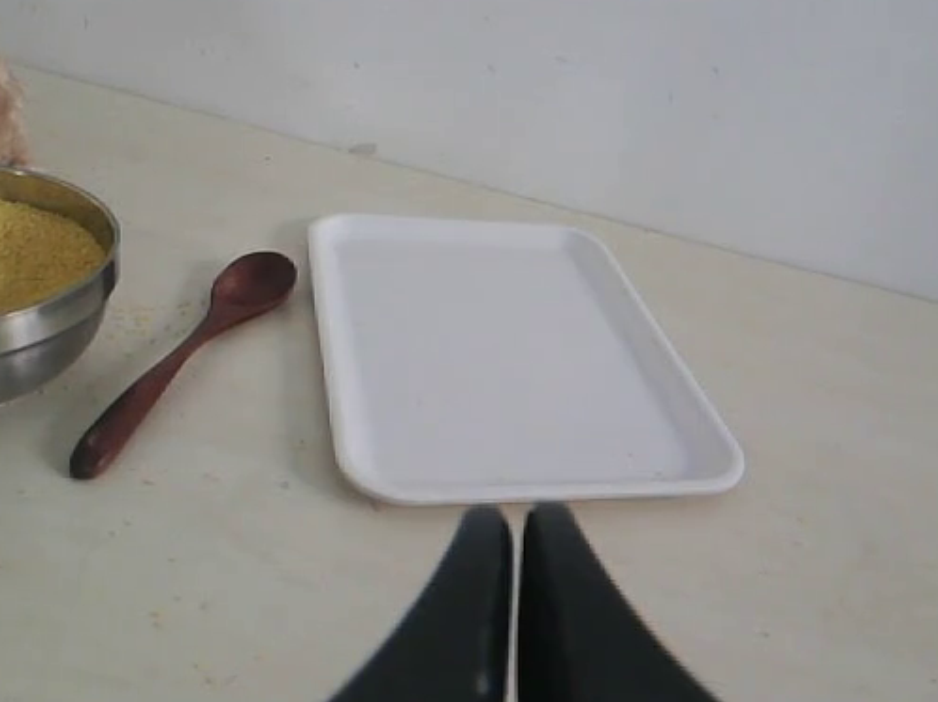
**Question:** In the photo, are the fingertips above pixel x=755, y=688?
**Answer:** Yes.

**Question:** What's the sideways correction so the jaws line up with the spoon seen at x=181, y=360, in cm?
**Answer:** About 15.6 cm left, I think.

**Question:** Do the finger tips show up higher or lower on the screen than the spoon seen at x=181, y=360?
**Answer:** In the photo, the finger tips appear lower than the spoon seen at x=181, y=360.

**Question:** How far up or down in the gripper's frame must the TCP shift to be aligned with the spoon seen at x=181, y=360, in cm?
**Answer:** The gripper should go 9.6 cm down.

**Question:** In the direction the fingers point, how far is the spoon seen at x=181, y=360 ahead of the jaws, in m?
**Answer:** Approx. 0.302 m.

